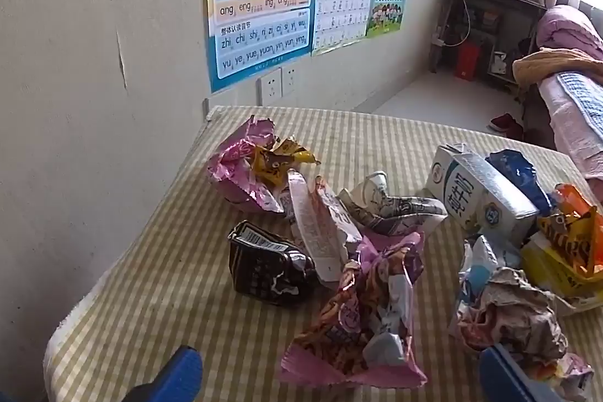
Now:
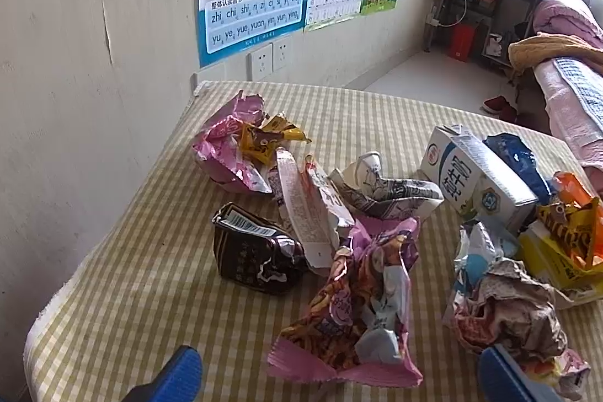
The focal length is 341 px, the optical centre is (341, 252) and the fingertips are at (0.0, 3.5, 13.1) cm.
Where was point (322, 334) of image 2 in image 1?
[331, 341]
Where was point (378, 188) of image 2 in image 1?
[384, 206]
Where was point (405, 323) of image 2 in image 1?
[409, 328]
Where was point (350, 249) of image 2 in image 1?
[357, 262]
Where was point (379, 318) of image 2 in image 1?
[385, 323]
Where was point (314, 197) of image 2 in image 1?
[324, 215]
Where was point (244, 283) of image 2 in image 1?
[258, 297]
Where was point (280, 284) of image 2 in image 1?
[292, 297]
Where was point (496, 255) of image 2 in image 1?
[498, 265]
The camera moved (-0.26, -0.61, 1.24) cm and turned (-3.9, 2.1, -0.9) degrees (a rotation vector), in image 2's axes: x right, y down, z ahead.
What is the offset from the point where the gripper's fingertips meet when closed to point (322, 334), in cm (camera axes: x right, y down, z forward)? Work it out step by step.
In image 1: (331, 341)
Lens distortion: small
With the camera's turn undone = (331, 341) rotated by (3.9, -2.1, 0.9) degrees = (318, 316)
Parallax in y = 316 - 334 = -18 px
Pixels from centre = 316 - 252 = 64 px
Depth = (focal length * move down - pixels from centre * move ahead) / parallax = (341 * (-0.61) - 64 * 1.24) / (-18) = (-208.01 - 79.36) / (-18) = -287.37 / (-18) = 16.0 cm
Right of the camera = (x - centre x) * depth / focal length = (322 - 341) * 16.0 / 341 = -0.9 cm
Down from the camera = (y - centre y) * depth / focal length = (334 - 252) * 16.0 / 341 = 3.8 cm
From the fingertips = (right, down, depth) - fingertips = (-0.9, 3.8, 16.0) - (0.0, 3.5, 13.1) = (-0.9, 0.3, 2.9) cm
Is that point where the fingertips would close? no
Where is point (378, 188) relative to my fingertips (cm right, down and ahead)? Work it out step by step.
In image 1: (384, 206)
Lens distortion: small
With the camera's turn undone = (384, 206) rotated by (3.9, -2.1, 0.9) degrees = (373, 183)
Parallax in x = 373 - 378 = -5 px, too small to triangulate
Depth by eye: about 25.0 cm
Right of the camera = (x - centre x) * depth / focal length = (378 - 341) * 25.0 / 341 = 2.7 cm
Down from the camera = (y - centre y) * depth / focal length = (188 - 252) * 25.0 / 341 = -4.7 cm
From the fingertips = (right, down, depth) - fingertips = (2.7, -4.7, 25.0) - (0.0, 3.5, 13.1) = (2.7, -8.2, 11.9) cm
Is that point where the fingertips would close? no
